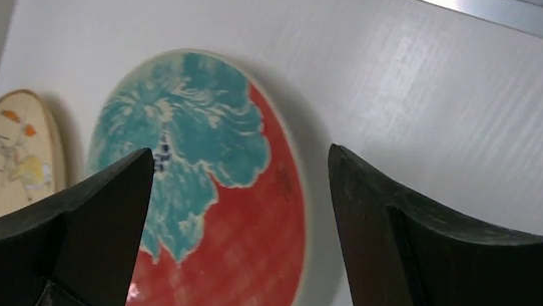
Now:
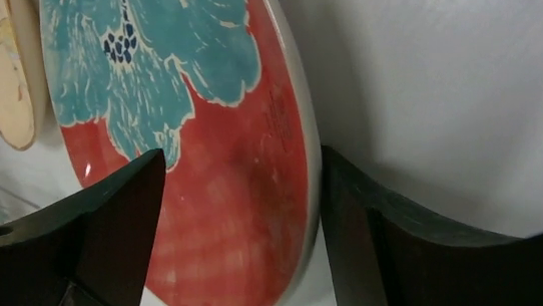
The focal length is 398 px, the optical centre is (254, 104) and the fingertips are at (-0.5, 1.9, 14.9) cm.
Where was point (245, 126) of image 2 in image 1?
[257, 197]
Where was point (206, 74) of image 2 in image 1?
[228, 169]
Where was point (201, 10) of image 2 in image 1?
[227, 128]
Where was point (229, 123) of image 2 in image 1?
[245, 199]
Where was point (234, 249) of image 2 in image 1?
[249, 296]
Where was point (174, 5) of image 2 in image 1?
[206, 127]
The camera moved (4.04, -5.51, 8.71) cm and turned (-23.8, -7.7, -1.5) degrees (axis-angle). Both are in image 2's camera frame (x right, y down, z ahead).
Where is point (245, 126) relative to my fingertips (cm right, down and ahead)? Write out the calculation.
Same point in image 1: (257, 197)
Lens distortion: small
Without the rotation = (257, 197) rotated by (23.8, 7.7, 1.5) degrees = (311, 30)
Parallax in y = 30 − 126 = -96 px
Pixels from centre = 30 − 104 = -74 px
Depth = (focal length × move down − pixels from centre × move ahead) / parallax = (398 × (-5.51) − (-74) × 8.71) / (-96) = (-2192.98 − (-644.54)) / (-96) = -1548.44 / (-96) = 16.1 cm
Right of the camera = (x − centre x) × depth / focal length = (245 − 254) × 16.1 / 398 = -0.4 cm
Down from the camera = (y − centre y) × depth / focal length = (126 − 104) × 16.1 / 398 = 0.9 cm
Offset = (right, down, depth) − fingertips = (-0.4, 0.9, 16.1) − (-0.5, 1.9, 14.9) = (0.1, -1.0, 1.2) cm
Between the fingers? maybe
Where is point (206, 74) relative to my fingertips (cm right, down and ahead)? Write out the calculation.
Same point in image 1: (228, 169)
Lens distortion: small
Without the rotation = (228, 169) rotated by (23.8, 7.7, 1.5) degrees = (283, 1)
Parallax in x = 283 − 206 = 77 px
Pixels from centre = 283 − 254 = 29 px
Depth = (focal length × move right − pixels from centre × move ahead) / parallax = (398 × 4.04 − 29 × 8.71) / 77 = (1607.92 − 252.59) / 77 = 1355.33 / 77 = 17.6 cm
Right of the camera = (x − centre x) × depth / focal length = (206 − 254) × 17.6 / 398 = -2.1 cm
Down from the camera = (y − centre y) × depth / focal length = (74 − 104) × 17.6 / 398 = -1.3 cm
Offset = (right, down, depth) − fingertips = (-2.1, -1.3, 17.6) − (-0.5, 1.9, 14.9) = (-1.6, -3.2, 2.7) cm
Between the fingers? no
